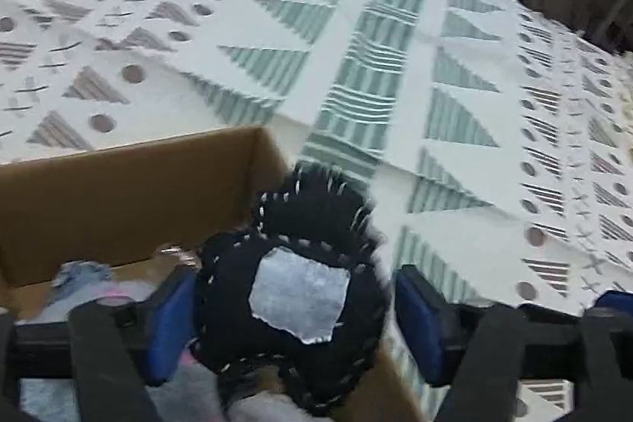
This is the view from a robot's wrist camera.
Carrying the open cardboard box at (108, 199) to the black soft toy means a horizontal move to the right in the frame.
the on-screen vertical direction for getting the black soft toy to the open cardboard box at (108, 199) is up
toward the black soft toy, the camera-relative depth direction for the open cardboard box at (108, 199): closer
